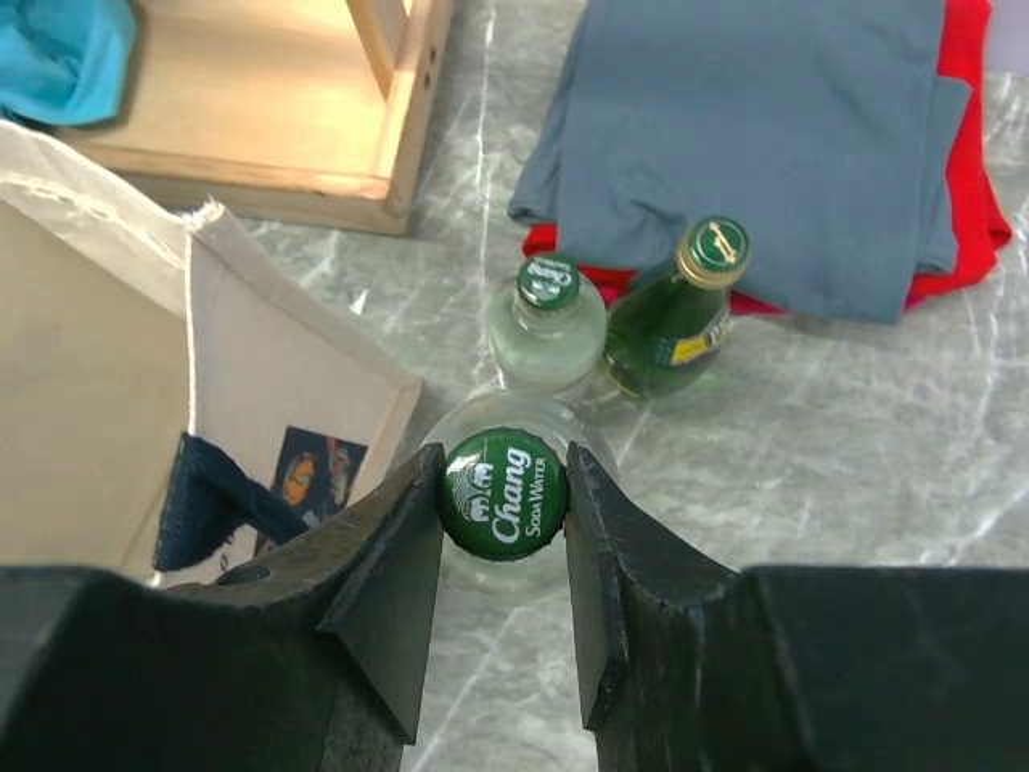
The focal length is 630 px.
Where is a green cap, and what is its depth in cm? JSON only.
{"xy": [505, 486], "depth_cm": 13.2}
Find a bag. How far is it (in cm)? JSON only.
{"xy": [155, 325], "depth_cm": 36.0}
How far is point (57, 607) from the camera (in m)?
0.035
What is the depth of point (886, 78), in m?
0.419
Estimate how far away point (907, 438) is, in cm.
42.1
